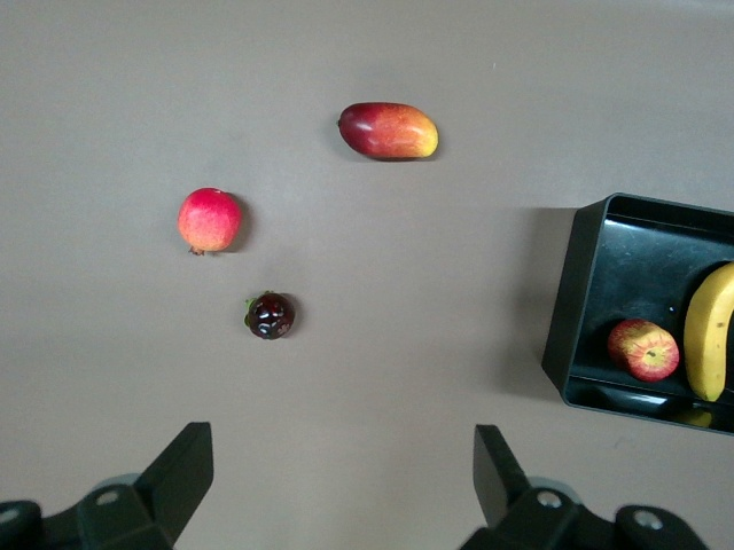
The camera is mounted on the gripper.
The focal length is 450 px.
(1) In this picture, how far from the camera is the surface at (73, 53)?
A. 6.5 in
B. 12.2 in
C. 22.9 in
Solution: C
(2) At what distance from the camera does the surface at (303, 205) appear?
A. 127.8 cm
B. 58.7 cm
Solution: B
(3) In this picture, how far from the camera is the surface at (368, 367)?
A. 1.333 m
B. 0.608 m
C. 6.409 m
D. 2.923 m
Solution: B
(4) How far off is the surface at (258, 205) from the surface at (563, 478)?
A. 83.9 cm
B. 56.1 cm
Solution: B
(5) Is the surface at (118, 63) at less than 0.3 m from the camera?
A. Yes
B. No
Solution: B
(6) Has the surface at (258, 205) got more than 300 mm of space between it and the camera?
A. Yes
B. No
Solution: A
